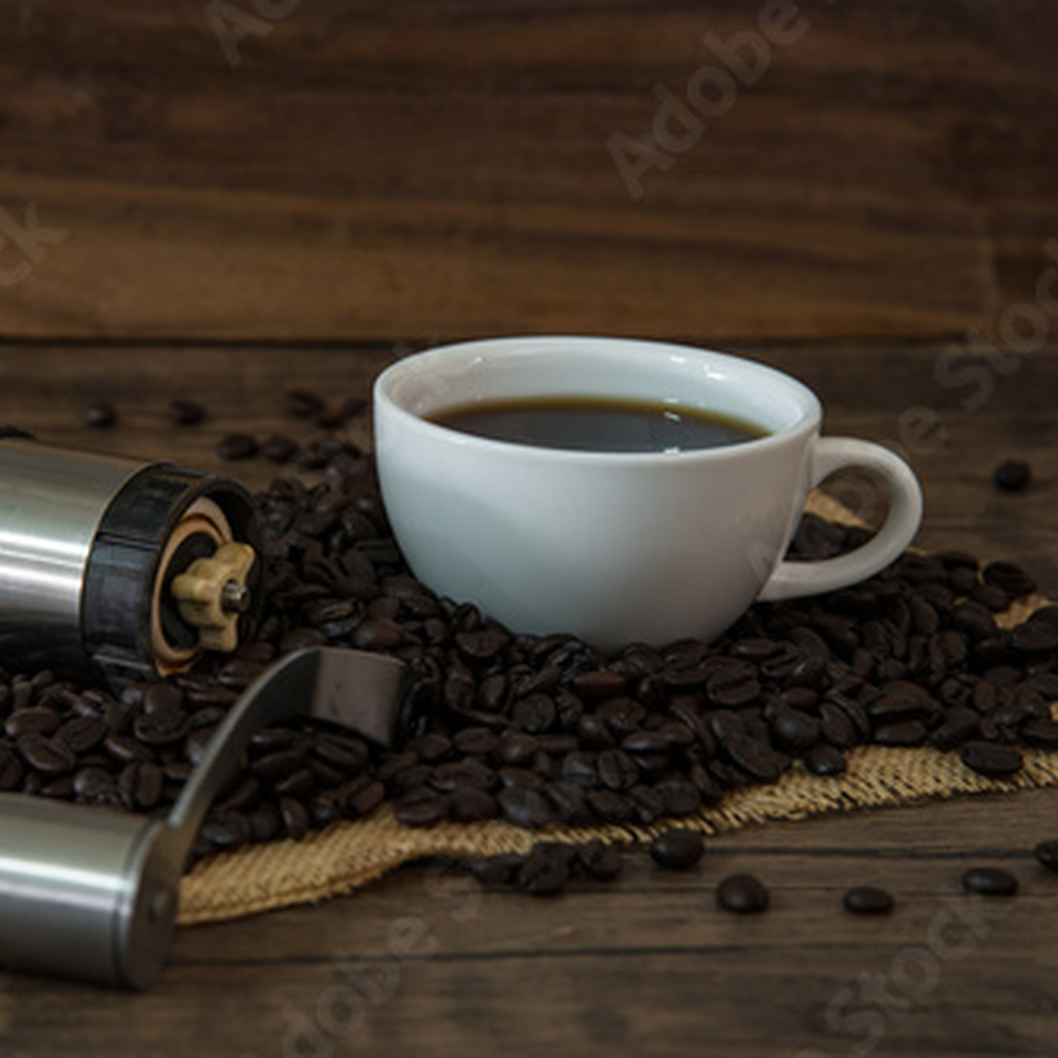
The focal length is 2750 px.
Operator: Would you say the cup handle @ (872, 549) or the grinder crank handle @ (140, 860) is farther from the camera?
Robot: The cup handle
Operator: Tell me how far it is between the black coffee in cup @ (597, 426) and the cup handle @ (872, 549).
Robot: 6.7 cm
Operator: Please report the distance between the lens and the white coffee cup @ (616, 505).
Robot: 56.1 cm
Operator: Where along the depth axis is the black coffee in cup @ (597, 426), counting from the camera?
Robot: 62.2 cm
